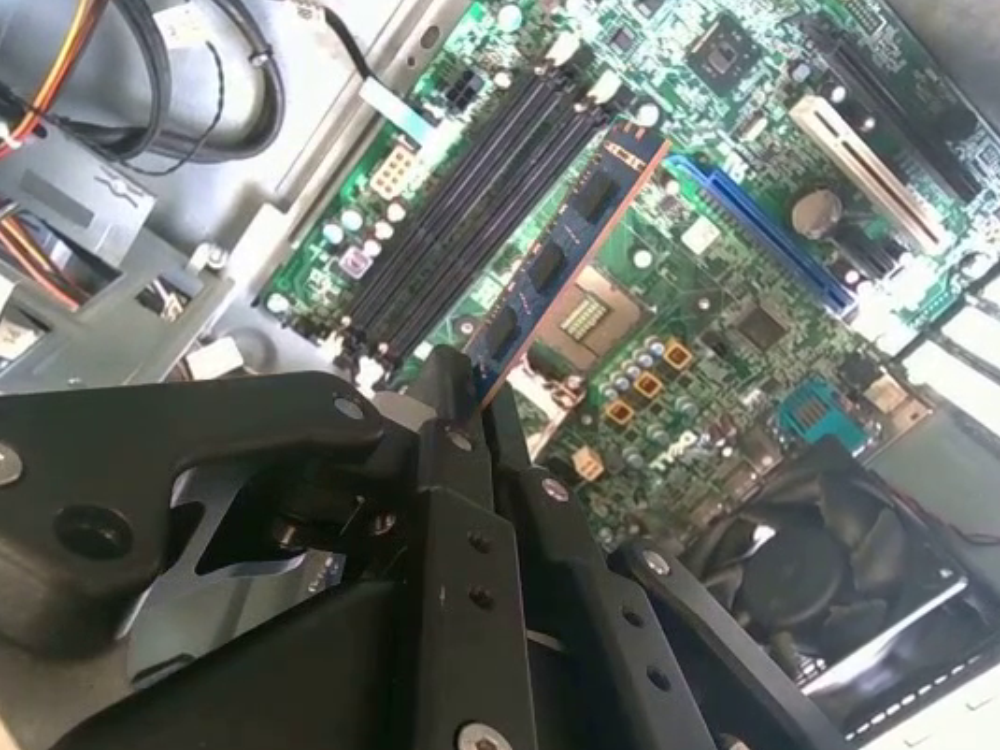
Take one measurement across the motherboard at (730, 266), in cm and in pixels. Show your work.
Physical span ≈ 25.3 cm
Edge pixels: (435, 54), (927, 408)
Span in pixels = √((927 − 435)² + (408 − 54)²) = 606 px
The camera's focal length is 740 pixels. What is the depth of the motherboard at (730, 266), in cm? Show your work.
Depth = focal length × physical span / span in pixels = 740 × 25.3 / 606 = 30.9 cm
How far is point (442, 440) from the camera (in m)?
0.118
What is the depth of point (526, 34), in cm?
27.7
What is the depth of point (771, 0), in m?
0.272
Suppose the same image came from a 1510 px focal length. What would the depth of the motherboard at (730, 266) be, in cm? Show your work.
Depth = focal length × physical span / span in pixels = 1510 × 25.3 / 606 = 63.0 cm
